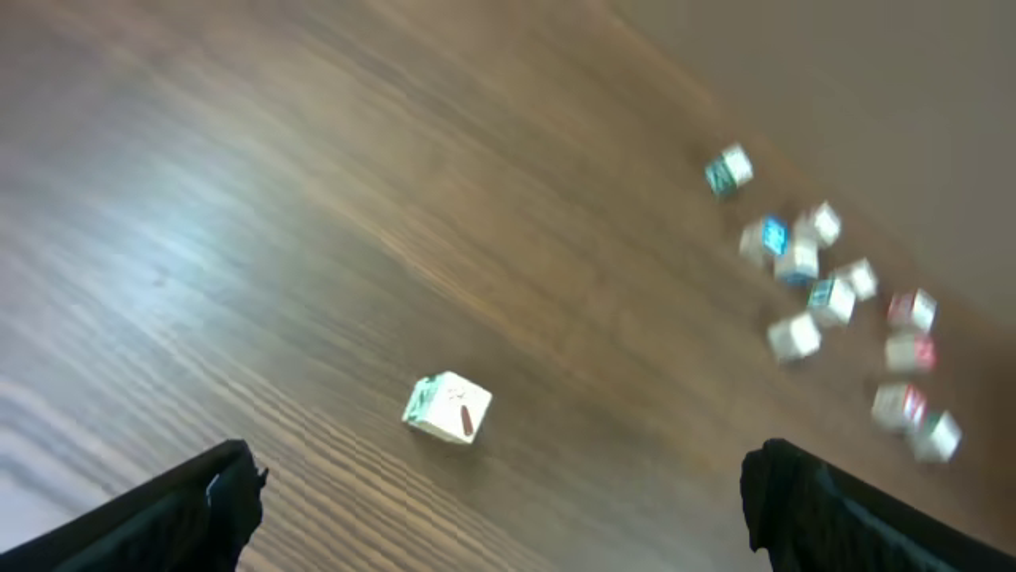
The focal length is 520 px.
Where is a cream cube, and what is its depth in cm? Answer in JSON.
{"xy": [450, 402], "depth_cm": 28.2}
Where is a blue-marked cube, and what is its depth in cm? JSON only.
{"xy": [727, 172], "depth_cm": 52.0}
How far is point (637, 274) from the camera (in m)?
0.47
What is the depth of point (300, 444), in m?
0.33
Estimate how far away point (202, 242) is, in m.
0.34
